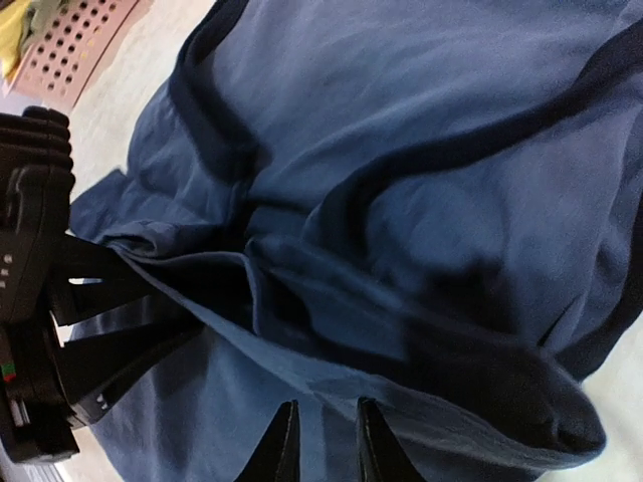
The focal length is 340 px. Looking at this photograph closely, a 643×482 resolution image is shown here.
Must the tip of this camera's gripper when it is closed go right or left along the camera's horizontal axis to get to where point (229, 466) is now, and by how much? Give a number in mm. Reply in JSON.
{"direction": "left", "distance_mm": 45}

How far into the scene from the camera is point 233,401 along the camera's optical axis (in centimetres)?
13.9

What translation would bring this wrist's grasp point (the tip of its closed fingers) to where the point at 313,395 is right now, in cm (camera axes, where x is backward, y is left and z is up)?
(-3.2, 0.5, -0.8)

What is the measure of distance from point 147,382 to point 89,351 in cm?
7.3

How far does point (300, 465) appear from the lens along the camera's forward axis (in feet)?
0.399

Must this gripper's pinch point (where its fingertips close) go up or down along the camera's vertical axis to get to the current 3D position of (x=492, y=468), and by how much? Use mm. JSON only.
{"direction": "down", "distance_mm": 31}

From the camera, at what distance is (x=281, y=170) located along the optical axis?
0.492 ft

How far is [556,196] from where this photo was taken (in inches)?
3.56

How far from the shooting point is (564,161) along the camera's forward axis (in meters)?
0.092

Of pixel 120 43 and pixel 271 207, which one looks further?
pixel 120 43

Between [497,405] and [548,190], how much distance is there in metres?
0.074

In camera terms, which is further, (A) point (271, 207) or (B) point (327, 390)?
(A) point (271, 207)

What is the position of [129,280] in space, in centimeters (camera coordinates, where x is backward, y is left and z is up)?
(-15.4, 9.8, -2.1)

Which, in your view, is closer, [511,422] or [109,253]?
[511,422]

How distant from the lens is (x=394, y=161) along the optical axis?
4.70 inches

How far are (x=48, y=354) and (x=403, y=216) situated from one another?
137 mm

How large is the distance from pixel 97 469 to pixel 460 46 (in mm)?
394

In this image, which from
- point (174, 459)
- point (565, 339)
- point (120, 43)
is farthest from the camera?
point (120, 43)

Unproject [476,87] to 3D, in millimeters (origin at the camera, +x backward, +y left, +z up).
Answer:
(-118, -61, 60)

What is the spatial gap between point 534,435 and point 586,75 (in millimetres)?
139

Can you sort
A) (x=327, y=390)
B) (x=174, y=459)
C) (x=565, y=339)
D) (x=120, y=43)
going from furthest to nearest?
1. (x=120, y=43)
2. (x=174, y=459)
3. (x=327, y=390)
4. (x=565, y=339)

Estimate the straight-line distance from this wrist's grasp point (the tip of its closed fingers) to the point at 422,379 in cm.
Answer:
3.8

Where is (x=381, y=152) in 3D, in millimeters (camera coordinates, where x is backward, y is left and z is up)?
(-130, -23, 34)

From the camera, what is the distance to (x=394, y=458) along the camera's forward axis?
2.45 inches

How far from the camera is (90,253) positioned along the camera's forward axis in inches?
4.87

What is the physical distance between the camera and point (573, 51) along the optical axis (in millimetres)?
107

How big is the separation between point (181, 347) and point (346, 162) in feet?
0.393
